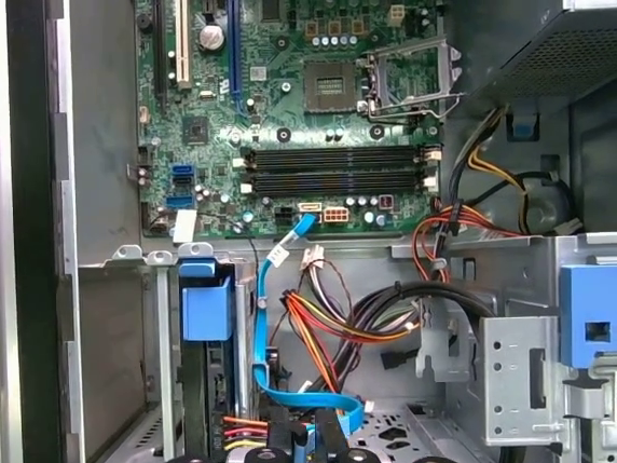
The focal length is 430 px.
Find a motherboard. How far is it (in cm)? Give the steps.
Pixel: (285, 108)
Edge pixels: (138, 119), (439, 119)
Apparent size = 439 - 138 = 301 px
Physical size ≈ 24.5 cm
Depth = focal length · physical size / apparent size = 430 · 24.5 / 301 = 35.0 cm
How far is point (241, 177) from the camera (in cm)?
33.3
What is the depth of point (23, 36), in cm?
19.6
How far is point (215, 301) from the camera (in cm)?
21.1
